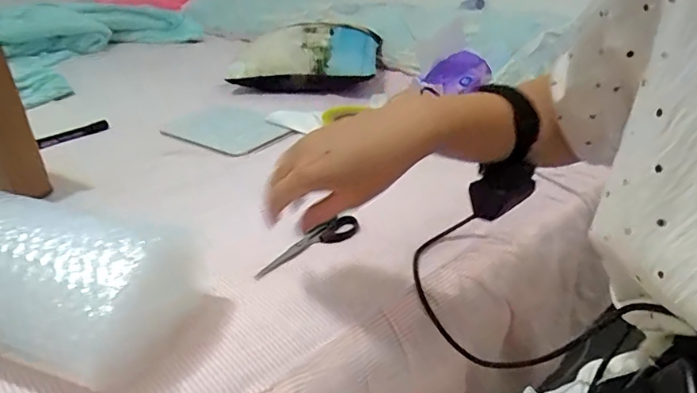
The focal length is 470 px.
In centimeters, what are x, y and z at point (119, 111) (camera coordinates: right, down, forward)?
(-57.7, -21.4, 119.1)

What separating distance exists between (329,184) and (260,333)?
14.4cm

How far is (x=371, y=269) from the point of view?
1.552 feet

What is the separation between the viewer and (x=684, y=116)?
0.700 ft

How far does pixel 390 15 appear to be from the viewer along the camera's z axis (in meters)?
1.33

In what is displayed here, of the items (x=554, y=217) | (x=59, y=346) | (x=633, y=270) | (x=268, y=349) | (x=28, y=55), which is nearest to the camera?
(x=633, y=270)

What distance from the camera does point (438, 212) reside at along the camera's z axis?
516 mm

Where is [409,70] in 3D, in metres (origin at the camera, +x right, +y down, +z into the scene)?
(0.131, -0.270, 1.011)

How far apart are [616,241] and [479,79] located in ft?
2.13

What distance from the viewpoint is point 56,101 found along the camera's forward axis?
93.8cm

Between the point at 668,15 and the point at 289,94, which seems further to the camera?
the point at 289,94

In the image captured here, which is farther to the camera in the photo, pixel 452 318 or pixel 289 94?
pixel 289 94

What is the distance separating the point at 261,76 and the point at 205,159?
0.964 feet

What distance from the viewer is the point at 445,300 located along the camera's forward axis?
46.1cm

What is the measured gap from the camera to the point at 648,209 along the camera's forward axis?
0.768 feet

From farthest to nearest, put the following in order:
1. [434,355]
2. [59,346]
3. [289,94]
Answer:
1. [289,94]
2. [434,355]
3. [59,346]

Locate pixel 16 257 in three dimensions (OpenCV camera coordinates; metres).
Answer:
(-0.223, 0.041, 0.318)

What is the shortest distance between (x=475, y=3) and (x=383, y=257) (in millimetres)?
951

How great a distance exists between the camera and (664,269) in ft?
0.74

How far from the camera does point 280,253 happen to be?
476 millimetres

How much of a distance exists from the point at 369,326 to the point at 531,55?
0.75 metres

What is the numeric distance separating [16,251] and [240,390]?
18.1 centimetres

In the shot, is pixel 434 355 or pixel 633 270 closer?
pixel 633 270
